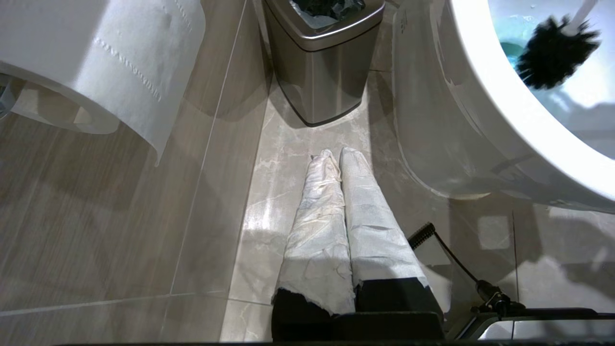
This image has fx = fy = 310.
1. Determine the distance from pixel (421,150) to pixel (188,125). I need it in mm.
roughly 481 mm
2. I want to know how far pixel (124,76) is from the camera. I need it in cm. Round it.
roughly 15 cm
